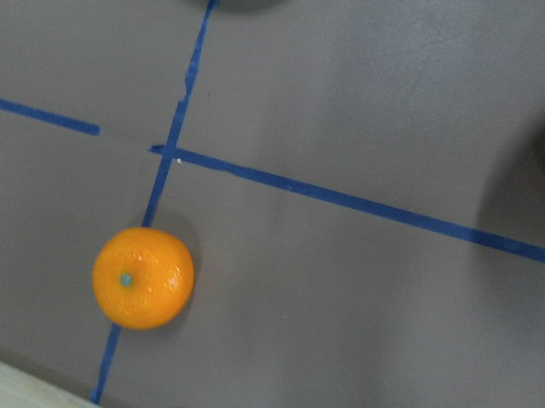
**If I'm looking through this camera, how far away is the orange?**
0.29 metres from the camera.

**Please work out how wide the orange is.**
Just about 0.07 metres.

